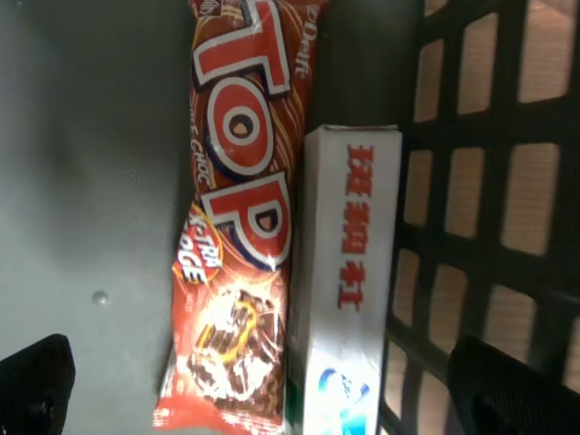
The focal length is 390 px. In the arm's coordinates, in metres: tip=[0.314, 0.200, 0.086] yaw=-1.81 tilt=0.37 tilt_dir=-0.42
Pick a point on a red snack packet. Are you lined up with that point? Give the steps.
Red snack packet: at (255, 34)
Spot straight below the gripper: (248, 294)
Error right in the image ≈ 0.002 m
Error up in the image ≈ 0.093 m
Image right, in the arm's axes = (cos(yaw), sin(yaw)) = (cos(-1.81), sin(-1.81)) = (-0.237, -0.972)
Image up, in the arm's axes = (-sin(yaw), cos(yaw)) = (0.972, -0.237)
Move = error right × image right + error up × image up = 0.002 × (-0.237, -0.972) + 0.093 × (0.972, -0.237) = (0.090, -0.024) m
New position = tip + move = (0.314, 0.200) + (0.090, -0.024) = (0.404, 0.176) m
Length of the move = √(0.090² + (-0.024)²) = 0.093 m
Lined up (within 0.02 m)? 0.093 ≥ 0.02, so no
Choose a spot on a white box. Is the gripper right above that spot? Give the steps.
White box: at (344, 235)
Spot straight below the gripper: (248, 294)
Error right in the image ≈ 0.027 m
Error up in the image ≈ 0.027 m
Image right, in the arm's axes = (cos(yaw), sin(yaw)) = (cos(-1.81), sin(-1.81)) = (-0.237, -0.972)
Image up, in the arm's axes = (-sin(yaw), cos(yaw)) = (0.972, -0.237)
Move = error right × image right + error up × image up = 0.027 × (-0.237, -0.972) + 0.027 × (0.972, -0.237) = (0.020, -0.033) m
New position = tip + move = (0.314, 0.200) + (0.020, -0.033) = (0.334, 0.167) m
Length of the move = √(0.020² + (-0.033)²) = 0.039 m
Lined up (within 0.02 m)? 0.039 ≥ 0.02, so no
